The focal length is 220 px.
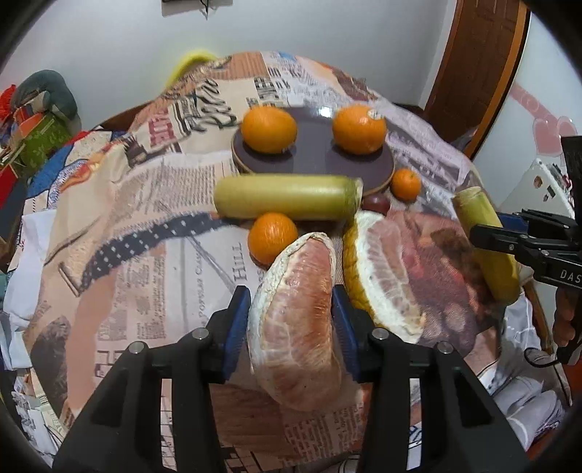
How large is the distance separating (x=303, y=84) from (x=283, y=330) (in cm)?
53.8

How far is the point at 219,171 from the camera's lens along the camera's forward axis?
222mm

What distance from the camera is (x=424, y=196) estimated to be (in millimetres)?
223

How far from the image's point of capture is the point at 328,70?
0.533 meters

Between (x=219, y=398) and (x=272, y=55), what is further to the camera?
(x=272, y=55)

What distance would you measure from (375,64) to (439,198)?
185.6 cm

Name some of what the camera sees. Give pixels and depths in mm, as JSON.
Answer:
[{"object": "peeled pomelo segment", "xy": [297, 328], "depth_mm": 96}, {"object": "larger pomelo wedge", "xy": [382, 273], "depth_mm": 141}]

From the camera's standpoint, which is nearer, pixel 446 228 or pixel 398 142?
pixel 446 228

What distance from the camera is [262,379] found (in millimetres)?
90

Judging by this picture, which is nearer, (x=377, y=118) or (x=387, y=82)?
(x=377, y=118)

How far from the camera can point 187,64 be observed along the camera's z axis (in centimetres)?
95.0

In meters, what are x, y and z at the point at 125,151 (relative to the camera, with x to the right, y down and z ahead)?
(-0.238, -0.119, 0.238)

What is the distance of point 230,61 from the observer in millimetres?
457

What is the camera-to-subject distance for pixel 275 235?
148 millimetres

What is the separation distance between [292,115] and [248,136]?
4.28 inches

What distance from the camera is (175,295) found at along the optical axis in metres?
0.137

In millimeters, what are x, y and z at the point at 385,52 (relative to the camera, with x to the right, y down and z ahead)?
(771, -1502, 1271)

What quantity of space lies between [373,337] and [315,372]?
40 millimetres
